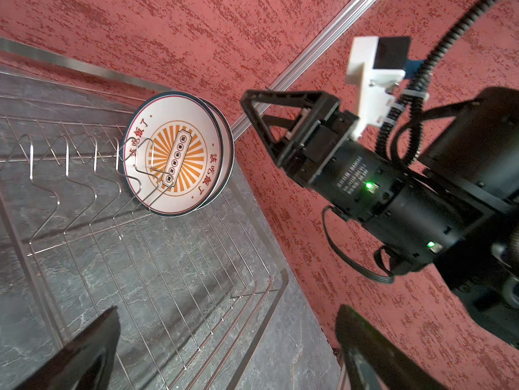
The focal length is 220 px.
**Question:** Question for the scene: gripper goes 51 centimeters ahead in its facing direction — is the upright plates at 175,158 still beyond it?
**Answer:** Nope

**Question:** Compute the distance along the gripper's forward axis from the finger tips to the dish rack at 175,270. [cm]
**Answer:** Approximately 21.2 centimeters

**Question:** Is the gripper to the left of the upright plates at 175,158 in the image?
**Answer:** Nope

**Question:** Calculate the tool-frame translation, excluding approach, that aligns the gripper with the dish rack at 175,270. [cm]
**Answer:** Left by 8.3 centimeters; down by 18.1 centimeters

